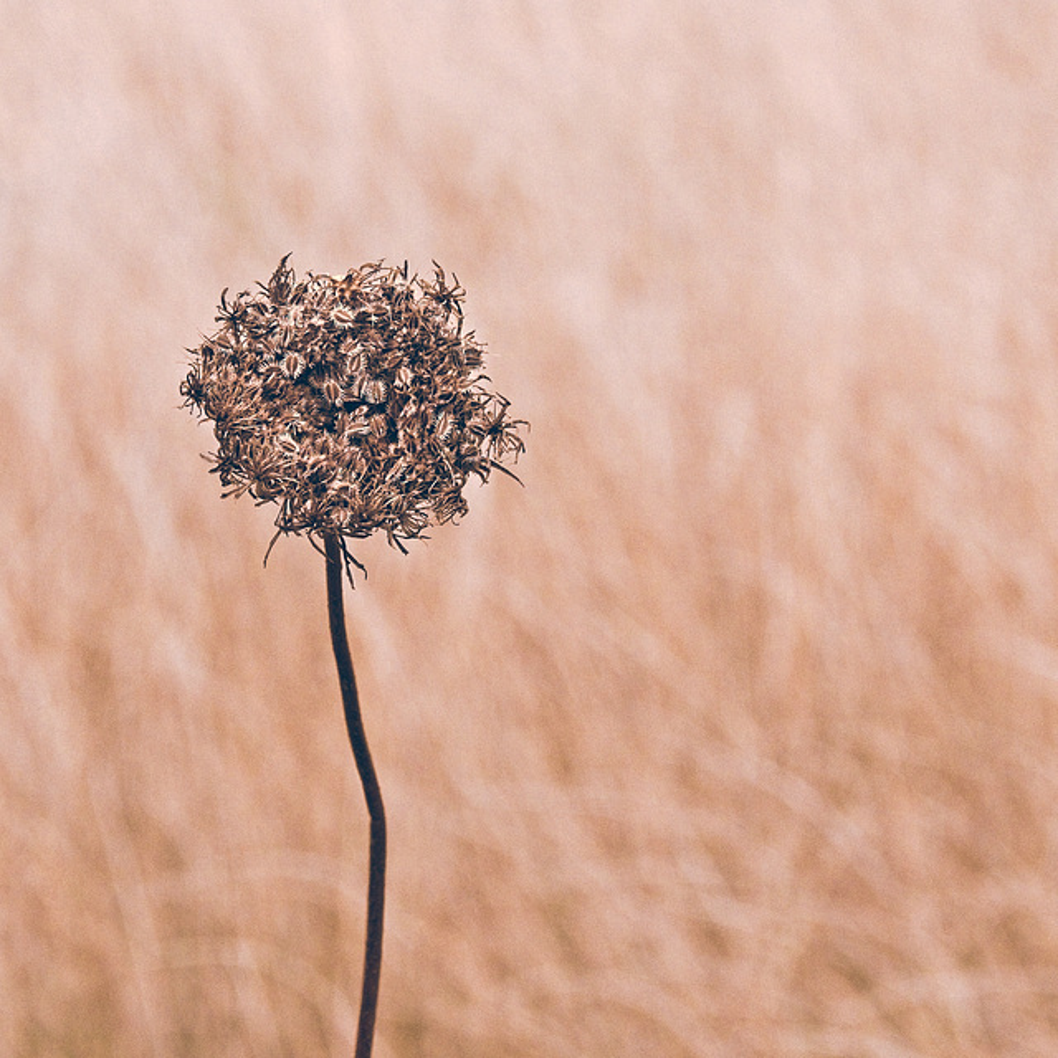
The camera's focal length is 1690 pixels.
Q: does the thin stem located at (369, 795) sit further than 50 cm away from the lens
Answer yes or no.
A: No
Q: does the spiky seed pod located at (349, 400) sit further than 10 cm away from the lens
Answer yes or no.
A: Yes
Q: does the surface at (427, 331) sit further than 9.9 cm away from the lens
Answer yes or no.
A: Yes
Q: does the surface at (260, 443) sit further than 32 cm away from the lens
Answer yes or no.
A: No
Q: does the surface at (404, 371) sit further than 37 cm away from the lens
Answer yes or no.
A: No
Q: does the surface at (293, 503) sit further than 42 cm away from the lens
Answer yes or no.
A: No
